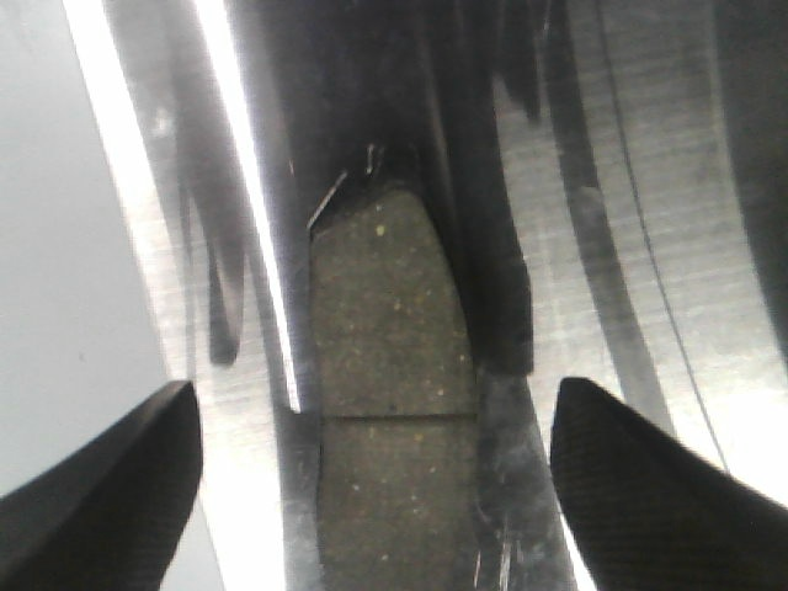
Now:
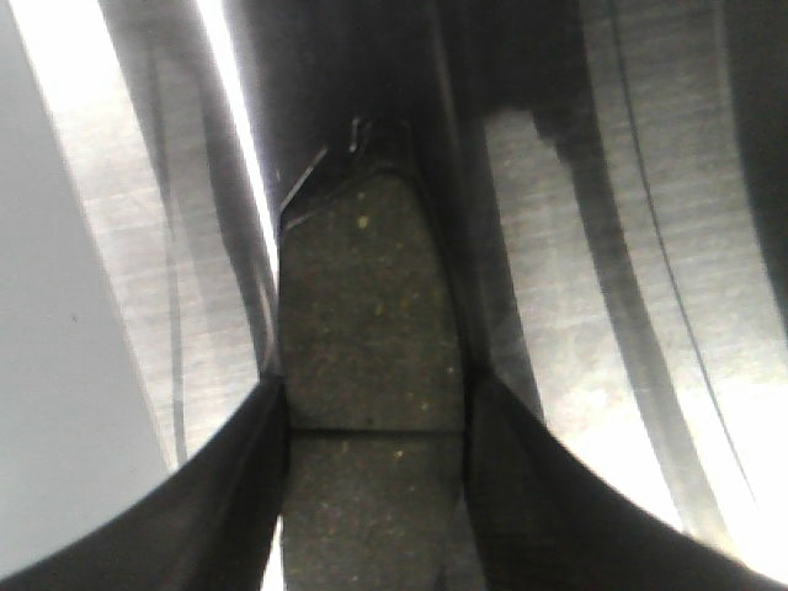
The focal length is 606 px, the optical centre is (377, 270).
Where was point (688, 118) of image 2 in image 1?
[682, 155]
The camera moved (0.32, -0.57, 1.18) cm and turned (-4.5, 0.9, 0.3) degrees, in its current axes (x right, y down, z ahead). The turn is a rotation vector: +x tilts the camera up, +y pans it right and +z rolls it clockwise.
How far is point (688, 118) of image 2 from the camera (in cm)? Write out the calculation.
Match in image 1: (682, 155)
Lens distortion: small
Without the rotation = (682, 155) rotated by (4.5, -0.9, -0.3) degrees = (675, 104)
Disparity in y = 104 − 118 = -14 px
Pixels from centre = 104 − 270 = -166 px
Depth = (focal length × move down − pixels from centre × move ahead) / disparity = (606 × (-0.57) − (-166) × 1.18) / (-14) = (-345.42 − (-195.88)) / (-14) = -149.54 / (-14) = 10.7 cm
